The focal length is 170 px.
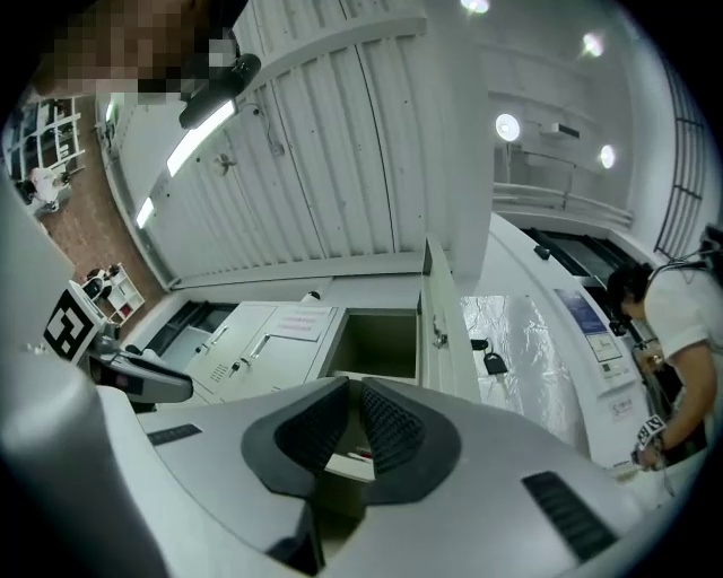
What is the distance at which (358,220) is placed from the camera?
4.836ft

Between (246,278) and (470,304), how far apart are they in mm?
2428

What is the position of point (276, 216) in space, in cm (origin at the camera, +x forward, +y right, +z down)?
(160.0, -84.7, -81.0)

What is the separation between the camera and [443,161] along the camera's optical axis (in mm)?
1011

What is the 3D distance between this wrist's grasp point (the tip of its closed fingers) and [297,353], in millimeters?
434

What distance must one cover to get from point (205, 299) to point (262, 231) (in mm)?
2162

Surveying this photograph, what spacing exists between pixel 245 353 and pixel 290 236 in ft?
4.911

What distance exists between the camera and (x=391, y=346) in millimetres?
672

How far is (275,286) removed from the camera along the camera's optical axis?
1.868 m

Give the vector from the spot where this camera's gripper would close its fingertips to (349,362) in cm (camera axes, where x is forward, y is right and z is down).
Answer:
(49.5, -2.1, 20.2)

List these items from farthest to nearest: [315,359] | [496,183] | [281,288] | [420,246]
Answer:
[496,183] > [281,288] > [420,246] > [315,359]

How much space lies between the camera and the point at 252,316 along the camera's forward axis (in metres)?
0.685

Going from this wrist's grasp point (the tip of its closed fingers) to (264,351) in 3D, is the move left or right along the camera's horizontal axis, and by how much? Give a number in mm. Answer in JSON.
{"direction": "left", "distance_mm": 300}

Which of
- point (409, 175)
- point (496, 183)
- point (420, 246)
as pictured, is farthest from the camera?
point (496, 183)

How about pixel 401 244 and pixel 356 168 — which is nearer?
pixel 356 168

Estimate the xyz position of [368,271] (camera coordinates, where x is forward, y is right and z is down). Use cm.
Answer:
(157.0, 10.6, -20.4)

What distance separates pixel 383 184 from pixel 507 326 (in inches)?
50.76

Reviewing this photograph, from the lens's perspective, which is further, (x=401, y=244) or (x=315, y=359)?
(x=401, y=244)

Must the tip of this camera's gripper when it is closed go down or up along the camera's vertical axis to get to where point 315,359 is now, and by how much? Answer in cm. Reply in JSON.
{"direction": "down", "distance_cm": 13.3}

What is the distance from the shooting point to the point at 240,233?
1.831 meters

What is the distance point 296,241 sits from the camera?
5.716ft

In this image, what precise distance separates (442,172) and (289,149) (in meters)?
1.267

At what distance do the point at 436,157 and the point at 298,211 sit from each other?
1.285 metres

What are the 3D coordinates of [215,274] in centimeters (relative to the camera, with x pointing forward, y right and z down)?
(249.3, -250.0, -33.0)

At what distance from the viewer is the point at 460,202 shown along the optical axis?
97.5 centimetres

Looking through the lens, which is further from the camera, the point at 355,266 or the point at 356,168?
the point at 355,266

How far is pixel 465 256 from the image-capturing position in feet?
3.919
